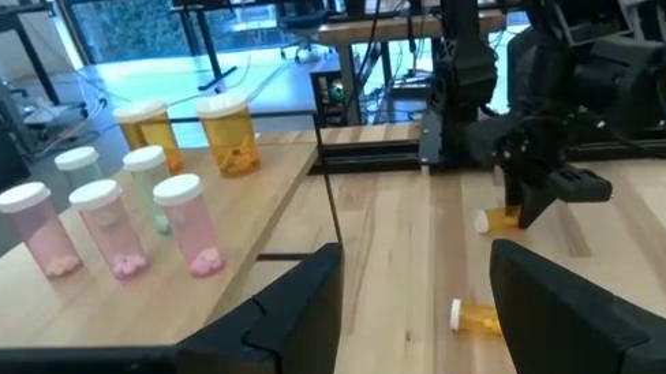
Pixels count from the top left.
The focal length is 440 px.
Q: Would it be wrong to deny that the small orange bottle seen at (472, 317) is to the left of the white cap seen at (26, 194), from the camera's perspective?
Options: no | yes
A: no
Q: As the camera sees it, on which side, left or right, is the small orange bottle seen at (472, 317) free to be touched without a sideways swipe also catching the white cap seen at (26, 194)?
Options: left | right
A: right
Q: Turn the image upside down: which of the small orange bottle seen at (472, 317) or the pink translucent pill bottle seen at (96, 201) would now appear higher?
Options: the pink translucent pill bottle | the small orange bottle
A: the small orange bottle
